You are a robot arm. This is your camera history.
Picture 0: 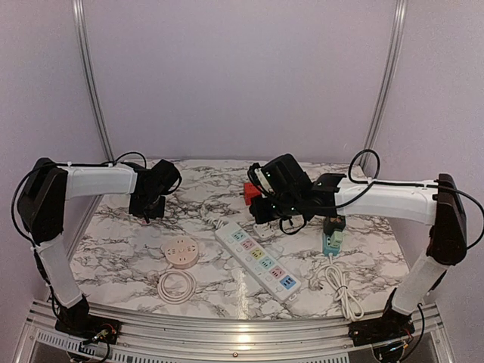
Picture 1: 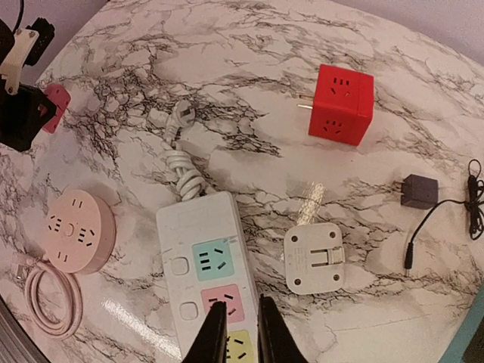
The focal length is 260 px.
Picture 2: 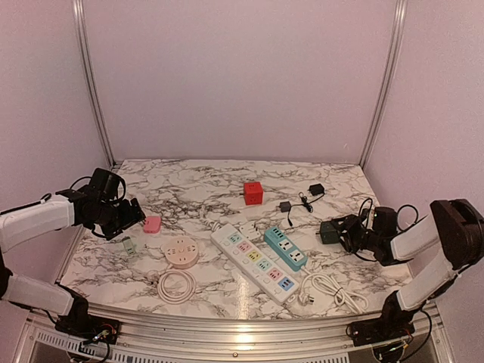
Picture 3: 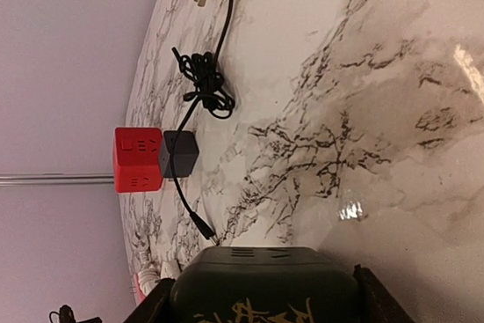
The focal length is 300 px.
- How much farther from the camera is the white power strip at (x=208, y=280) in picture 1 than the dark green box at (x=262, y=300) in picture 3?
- 144 mm.
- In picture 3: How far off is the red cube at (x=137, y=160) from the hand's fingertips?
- ~272 mm.
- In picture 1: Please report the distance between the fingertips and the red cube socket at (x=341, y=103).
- ~203 mm.
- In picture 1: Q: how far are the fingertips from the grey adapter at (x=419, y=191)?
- ~219 mm.
